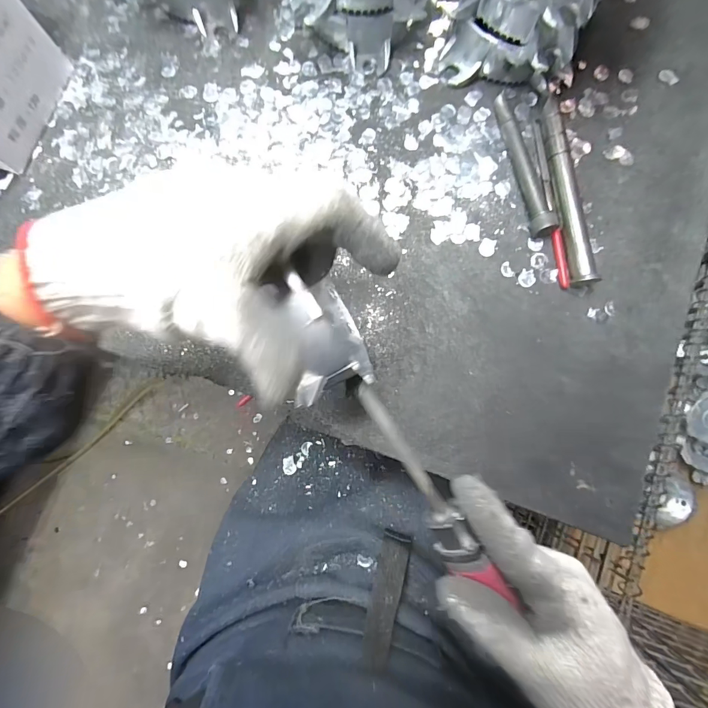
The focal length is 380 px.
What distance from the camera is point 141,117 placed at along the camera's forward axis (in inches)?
15.61

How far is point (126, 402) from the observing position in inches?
44.39

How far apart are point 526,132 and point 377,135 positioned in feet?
0.50

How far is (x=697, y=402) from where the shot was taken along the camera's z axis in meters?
0.93

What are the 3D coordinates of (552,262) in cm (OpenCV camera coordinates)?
(19.1, -8.8, 36.9)

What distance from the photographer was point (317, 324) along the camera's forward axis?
8.99 inches

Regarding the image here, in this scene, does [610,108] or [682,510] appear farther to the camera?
[682,510]

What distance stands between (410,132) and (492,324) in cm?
21.3

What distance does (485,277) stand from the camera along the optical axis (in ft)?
1.21

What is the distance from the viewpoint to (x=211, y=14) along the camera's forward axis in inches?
15.87

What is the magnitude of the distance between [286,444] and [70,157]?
1.214 feet

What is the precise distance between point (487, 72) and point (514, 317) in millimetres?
258

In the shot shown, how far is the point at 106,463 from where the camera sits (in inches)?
43.54

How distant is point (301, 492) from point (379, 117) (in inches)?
15.61

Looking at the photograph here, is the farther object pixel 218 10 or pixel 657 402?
pixel 218 10

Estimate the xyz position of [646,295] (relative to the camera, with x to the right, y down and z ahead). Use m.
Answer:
(0.277, -0.055, 0.365)

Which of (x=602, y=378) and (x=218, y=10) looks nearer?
(x=602, y=378)

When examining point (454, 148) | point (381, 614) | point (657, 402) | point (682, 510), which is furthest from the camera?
point (682, 510)

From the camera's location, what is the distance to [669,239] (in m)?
0.37

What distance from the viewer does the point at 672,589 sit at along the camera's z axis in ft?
3.20

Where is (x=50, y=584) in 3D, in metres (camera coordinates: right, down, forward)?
(-0.850, 0.646, 1.076)

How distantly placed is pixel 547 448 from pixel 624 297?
0.16 meters

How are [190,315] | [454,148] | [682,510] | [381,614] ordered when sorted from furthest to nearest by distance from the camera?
[682,510] > [454,148] > [381,614] > [190,315]
